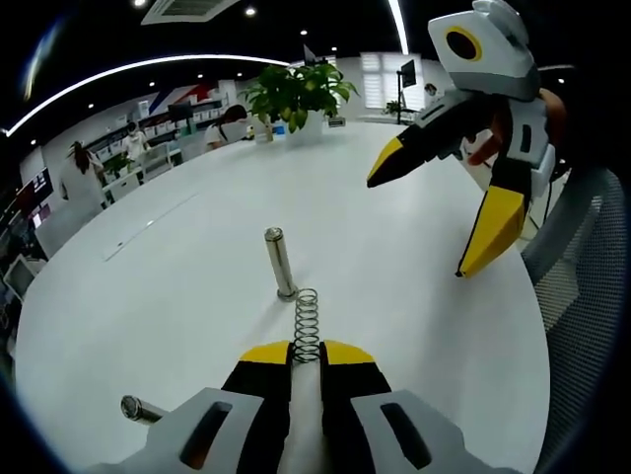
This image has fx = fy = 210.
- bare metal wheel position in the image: no bare metal wheel visible
